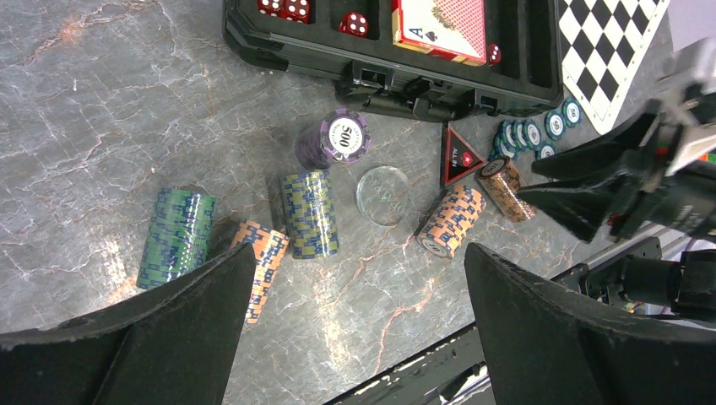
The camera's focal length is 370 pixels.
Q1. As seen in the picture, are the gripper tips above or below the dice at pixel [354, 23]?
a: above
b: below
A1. b

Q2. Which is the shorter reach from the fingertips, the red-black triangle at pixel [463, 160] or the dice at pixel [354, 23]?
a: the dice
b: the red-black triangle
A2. a

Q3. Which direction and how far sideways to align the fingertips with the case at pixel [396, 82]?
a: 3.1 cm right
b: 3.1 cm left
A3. a

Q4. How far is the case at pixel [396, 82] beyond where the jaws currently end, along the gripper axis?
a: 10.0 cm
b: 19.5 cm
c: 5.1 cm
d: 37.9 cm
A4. b

